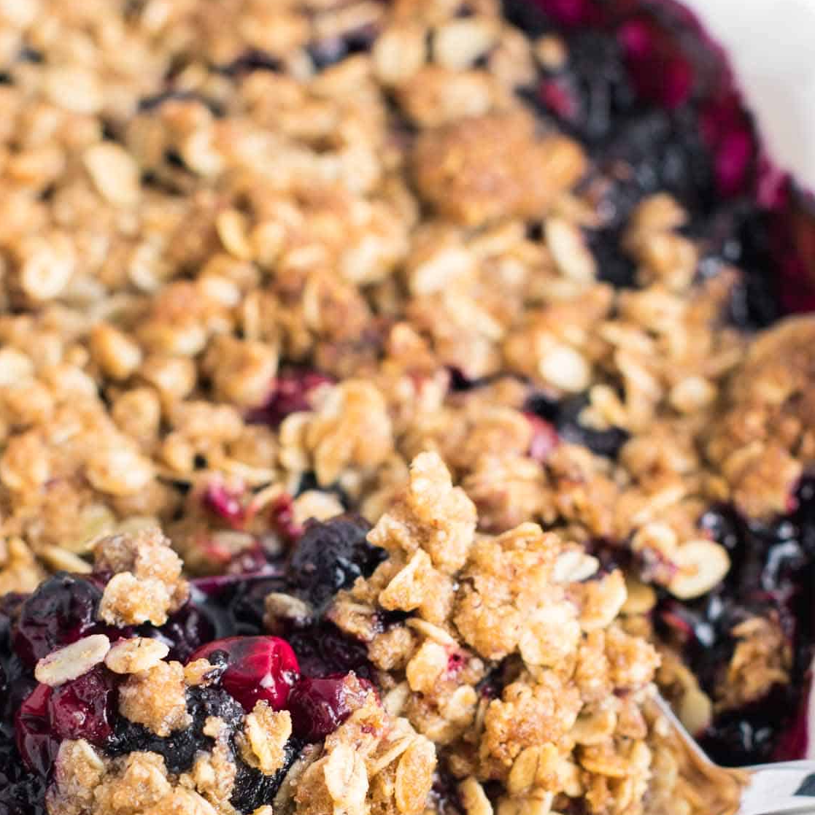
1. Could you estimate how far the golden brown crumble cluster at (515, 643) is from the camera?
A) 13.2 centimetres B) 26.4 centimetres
B
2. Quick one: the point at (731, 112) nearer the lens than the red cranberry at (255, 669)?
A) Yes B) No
B
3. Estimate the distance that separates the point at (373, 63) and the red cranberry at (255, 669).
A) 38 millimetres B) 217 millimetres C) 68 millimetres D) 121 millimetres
D
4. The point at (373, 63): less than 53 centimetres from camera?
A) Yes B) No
A
